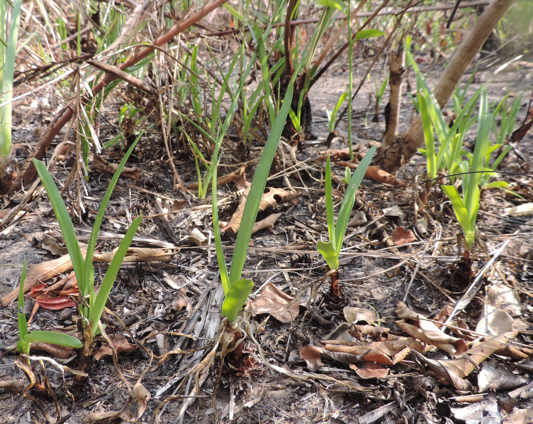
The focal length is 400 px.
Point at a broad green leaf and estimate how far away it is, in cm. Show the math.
Location: (258, 187)
Edge pixels: (231, 284), (294, 72)
Size in pixels = √((294 − 231)² + (284 − 72)²) = 221 px
Physical size ≈ 16.7 cm
Distance = focal length × physical size ÷ size in pixels = 400 × 16.7 ÷ 221 = 30.2 cm
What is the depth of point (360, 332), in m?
0.371
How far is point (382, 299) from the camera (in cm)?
42.3
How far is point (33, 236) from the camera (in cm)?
47.4
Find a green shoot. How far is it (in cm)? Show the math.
Location: (248, 219)
Edge pixels: (223, 313), (295, 72)
Size in pixels = √((295 − 223)² + (313 − 72)²) = 252 px
Physical size ≈ 18.9 cm
Distance = focal length × physical size ÷ size in pixels = 400 × 18.9 ÷ 252 = 30.0 cm
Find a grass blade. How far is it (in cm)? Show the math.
Location: (64, 223)
Edge pixels: (40, 161), (84, 291)
Size in pixels = √((84 − 40)² + (291 − 161)²) = 137 px
Physical size ≈ 10.6 cm
Distance = focal length × physical size ÷ size in pixels = 400 × 10.6 ÷ 137 = 30.9 cm
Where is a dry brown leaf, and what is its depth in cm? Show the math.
Location: (465, 362)
Edge pixels: (436, 376), (516, 334)
Size in pixels = √((516 − 436)² + (376 − 334)²) = 90 px
Physical size ≈ 7.7 cm
Distance = focal length × physical size ÷ size in pixels = 400 × 7.7 ÷ 90 = 34.2 cm
